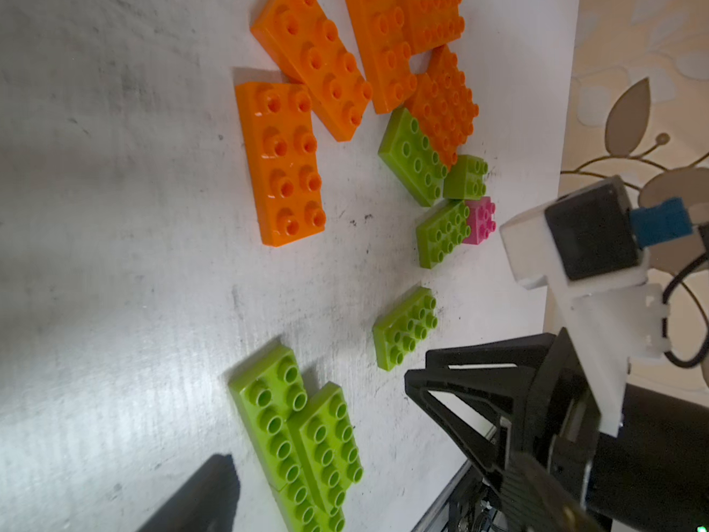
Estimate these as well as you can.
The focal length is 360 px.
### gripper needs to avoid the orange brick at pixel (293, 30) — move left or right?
right

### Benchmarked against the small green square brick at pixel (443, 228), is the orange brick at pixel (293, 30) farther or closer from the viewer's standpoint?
closer

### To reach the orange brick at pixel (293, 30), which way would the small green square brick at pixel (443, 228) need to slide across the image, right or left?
left

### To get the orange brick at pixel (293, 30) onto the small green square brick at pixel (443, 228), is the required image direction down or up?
down

